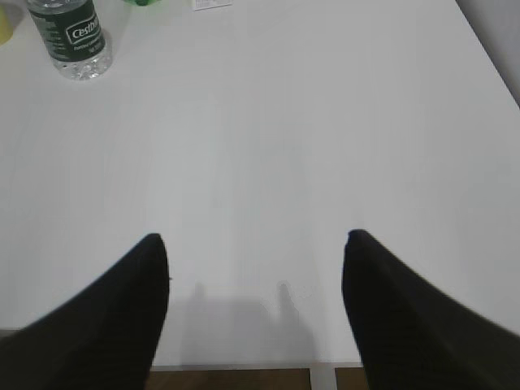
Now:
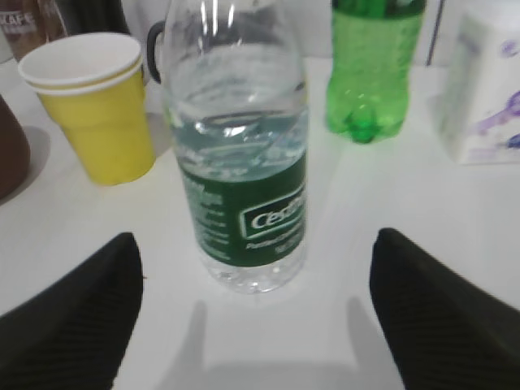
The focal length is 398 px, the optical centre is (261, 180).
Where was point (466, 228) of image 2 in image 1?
[190, 39]
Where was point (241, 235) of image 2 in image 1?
[69, 42]
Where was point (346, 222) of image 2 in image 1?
[133, 45]
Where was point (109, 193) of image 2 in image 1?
out of view
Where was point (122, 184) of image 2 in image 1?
out of view
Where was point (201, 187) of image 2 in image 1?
[44, 19]
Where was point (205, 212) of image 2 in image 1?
[49, 33]
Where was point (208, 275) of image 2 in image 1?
[62, 77]
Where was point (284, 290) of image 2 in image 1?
[103, 76]
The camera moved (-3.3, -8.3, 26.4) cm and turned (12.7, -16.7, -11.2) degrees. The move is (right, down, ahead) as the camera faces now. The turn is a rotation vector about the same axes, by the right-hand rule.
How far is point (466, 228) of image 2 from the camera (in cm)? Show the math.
Match in image 1: (190, 39)
Lens distortion: small
Without the rotation = (190, 39) rotated by (-12.7, 16.7, 11.2) degrees = (326, 133)
Shift in x = 326 − 466 = -140 px
Pixels from centre = 326 − 261 = 65 px
Depth = (focal length × move right − pixels from centre × move ahead) ÷ shift = (398 × (-3.3) − 65 × 26.4) ÷ (-140) = (-1313.4 − 1716) ÷ (-140) = -3029.4 ÷ (-140) = 21.6 cm
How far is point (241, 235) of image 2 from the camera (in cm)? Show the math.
Match in image 1: (69, 42)
Lens distortion: small
Without the rotation = (69, 42) rotated by (-12.7, 16.7, 11.2) degrees = (221, 123)
Shift in y = 123 − 235 = -112 px
Pixels from centre = 123 − 180 = -57 px
Depth = (focal length × move down − pixels from centre × move ahead) ÷ shift = (398 × (-8.3) − (-57) × 26.4) ÷ (-112) = (-3303.4 − (-1504.8)) ÷ (-112) = -1798.6 ÷ (-112) = 16.1 cm
